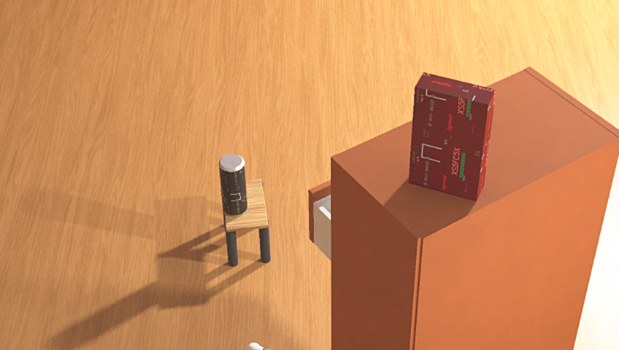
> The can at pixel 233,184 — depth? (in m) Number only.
2.23
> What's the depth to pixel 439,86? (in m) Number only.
1.44
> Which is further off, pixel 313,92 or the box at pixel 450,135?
pixel 313,92
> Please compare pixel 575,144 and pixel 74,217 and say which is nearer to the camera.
pixel 575,144
